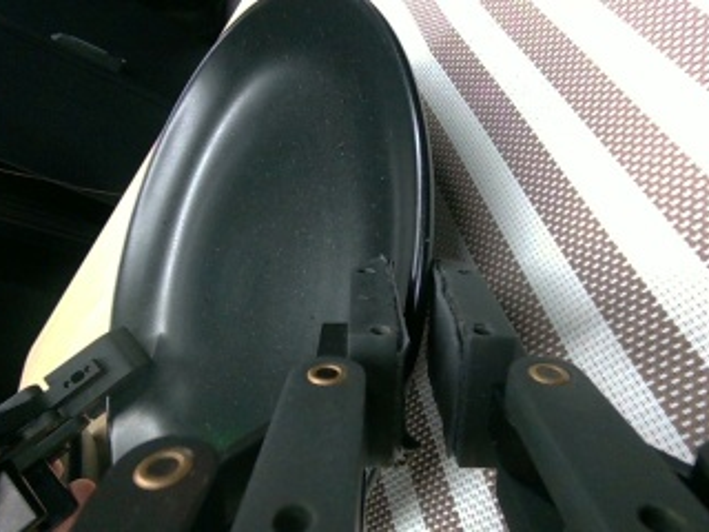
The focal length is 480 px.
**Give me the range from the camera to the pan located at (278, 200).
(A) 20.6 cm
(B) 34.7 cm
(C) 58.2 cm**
(A)

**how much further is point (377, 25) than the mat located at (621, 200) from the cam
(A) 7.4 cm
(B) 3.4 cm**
(B)

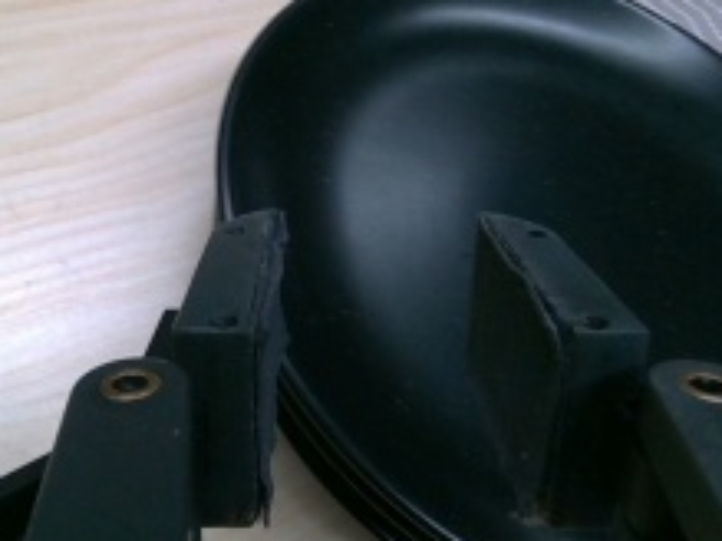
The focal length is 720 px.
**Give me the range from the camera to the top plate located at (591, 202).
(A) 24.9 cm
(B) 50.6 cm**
(A)

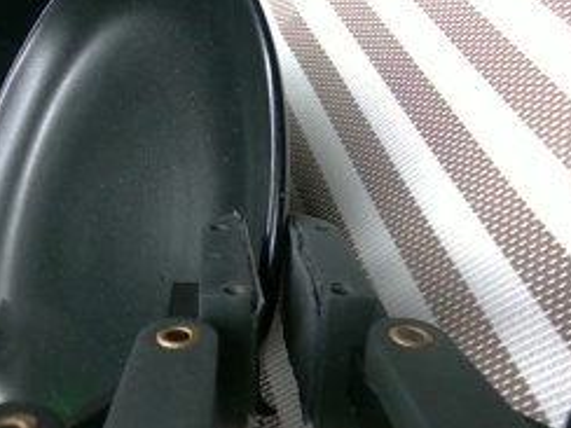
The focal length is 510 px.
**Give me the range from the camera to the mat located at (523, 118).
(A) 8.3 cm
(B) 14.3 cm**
(B)

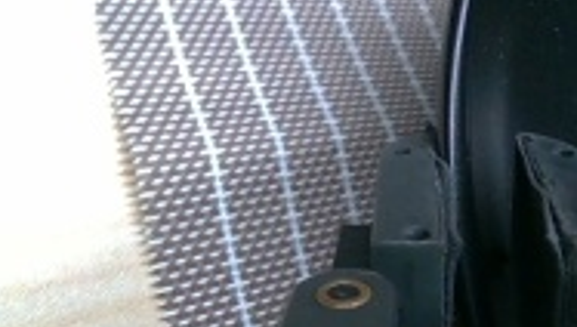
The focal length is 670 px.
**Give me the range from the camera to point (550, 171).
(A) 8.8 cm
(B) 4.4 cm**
(A)

